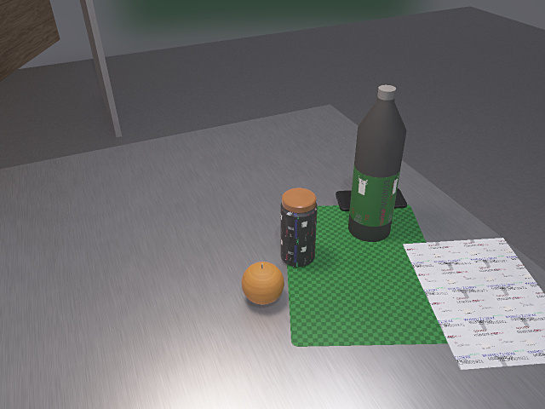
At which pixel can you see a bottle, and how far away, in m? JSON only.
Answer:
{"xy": [376, 169], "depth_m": 0.884}

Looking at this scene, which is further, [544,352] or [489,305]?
[489,305]

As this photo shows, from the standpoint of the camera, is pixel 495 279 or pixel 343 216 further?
pixel 343 216

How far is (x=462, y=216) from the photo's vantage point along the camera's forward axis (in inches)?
41.37

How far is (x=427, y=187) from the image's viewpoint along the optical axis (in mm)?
1145

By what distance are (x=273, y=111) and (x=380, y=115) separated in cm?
296.6

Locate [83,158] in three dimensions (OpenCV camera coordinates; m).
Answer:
(-0.502, -0.124, 1.283)

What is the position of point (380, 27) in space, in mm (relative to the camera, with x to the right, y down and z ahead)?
(1244, -2040, 5565)

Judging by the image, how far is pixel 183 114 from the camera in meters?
3.724

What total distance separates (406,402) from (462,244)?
0.397 meters

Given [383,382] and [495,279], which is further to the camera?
[495,279]

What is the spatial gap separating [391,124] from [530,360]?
0.438m

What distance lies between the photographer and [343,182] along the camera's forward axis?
1166 millimetres

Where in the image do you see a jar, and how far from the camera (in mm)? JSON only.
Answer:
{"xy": [298, 227], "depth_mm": 862}

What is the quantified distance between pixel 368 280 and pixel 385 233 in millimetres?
131

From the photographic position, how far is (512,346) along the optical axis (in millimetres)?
768

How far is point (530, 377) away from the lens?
72.2cm

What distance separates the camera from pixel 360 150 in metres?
0.887

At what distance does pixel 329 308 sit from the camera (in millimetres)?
840
